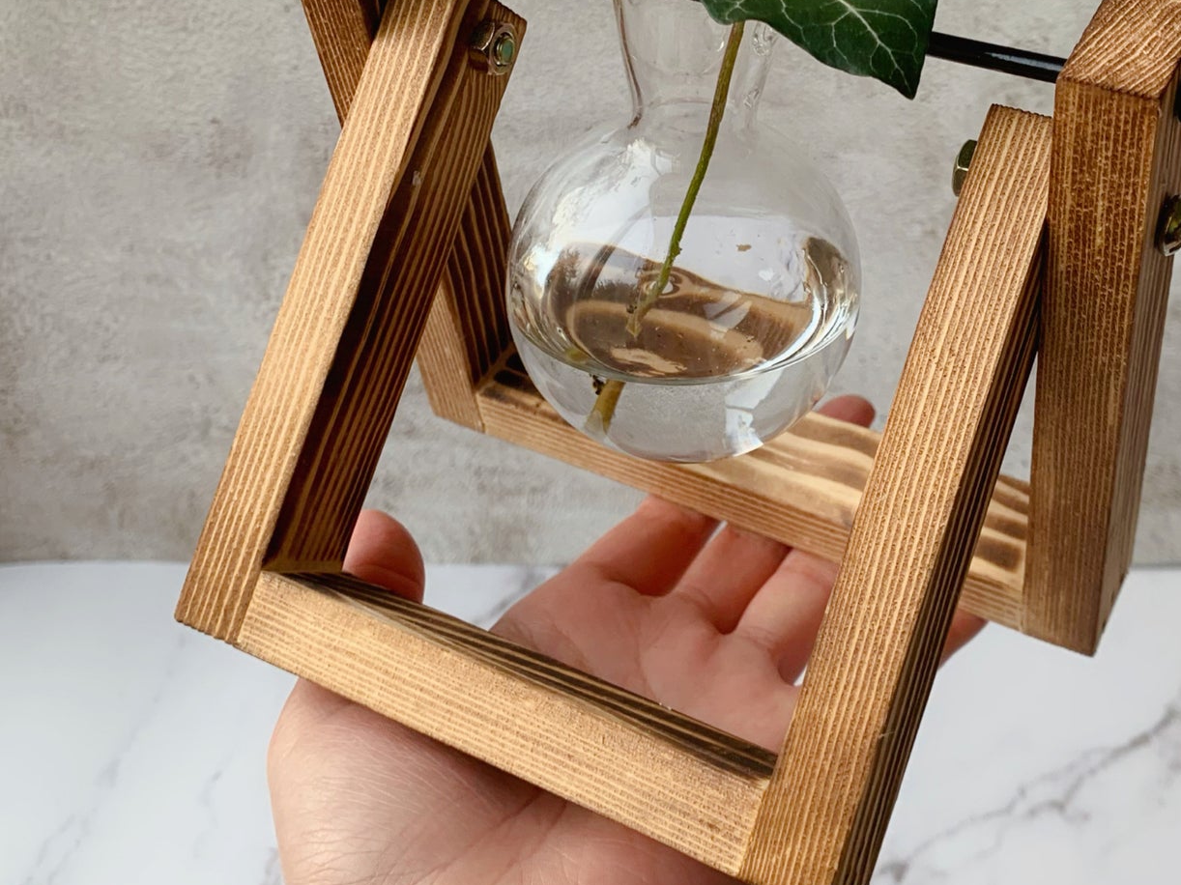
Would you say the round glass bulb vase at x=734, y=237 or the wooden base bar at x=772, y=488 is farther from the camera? the wooden base bar
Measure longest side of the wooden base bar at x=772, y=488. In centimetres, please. about 12.4 centimetres
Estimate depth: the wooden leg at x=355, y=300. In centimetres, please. about 42.6 centimetres
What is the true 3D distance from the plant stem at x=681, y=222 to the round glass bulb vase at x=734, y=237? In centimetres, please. about 1.5 centimetres
